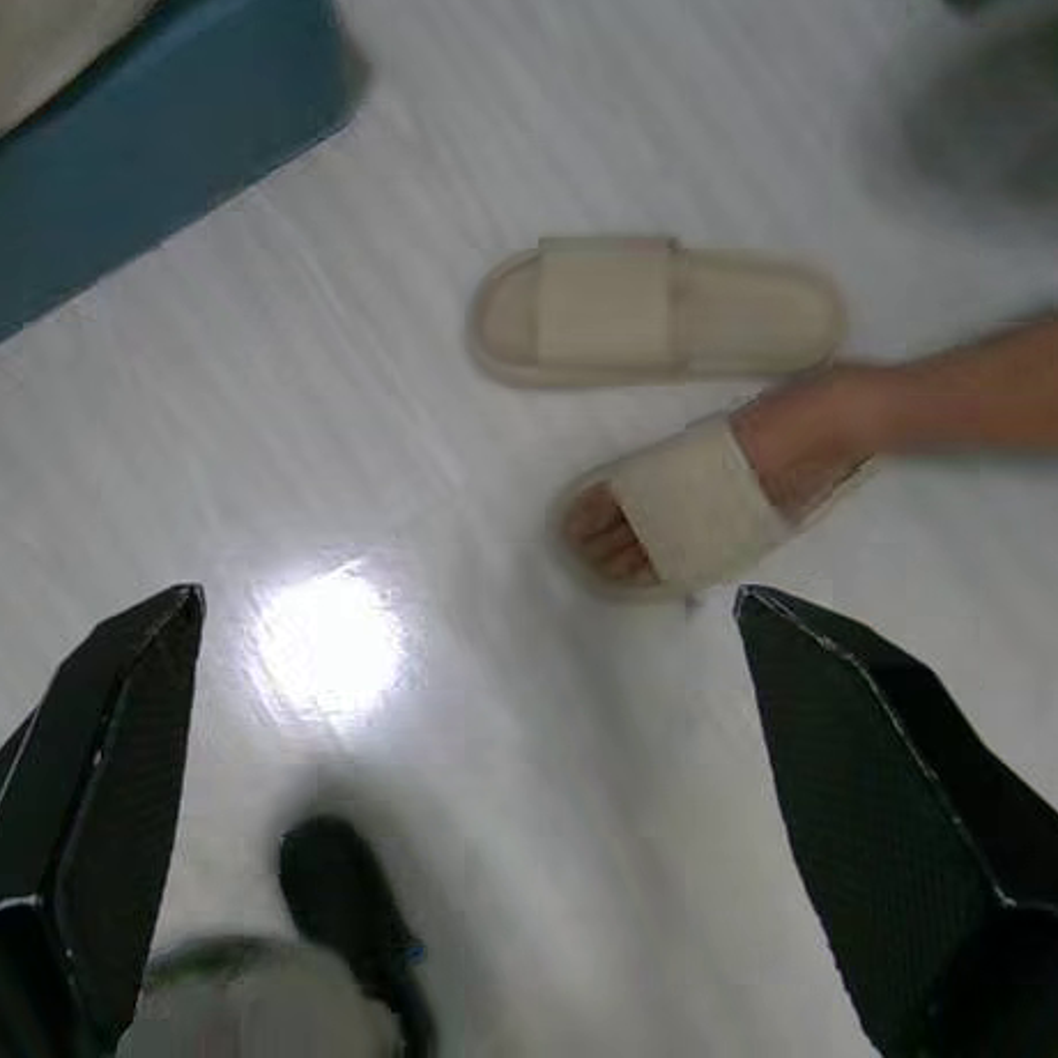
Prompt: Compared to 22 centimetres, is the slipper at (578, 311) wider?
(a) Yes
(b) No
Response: (b) No

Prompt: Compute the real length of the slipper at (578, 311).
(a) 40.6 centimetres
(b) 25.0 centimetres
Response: (b) 25.0 centimetres

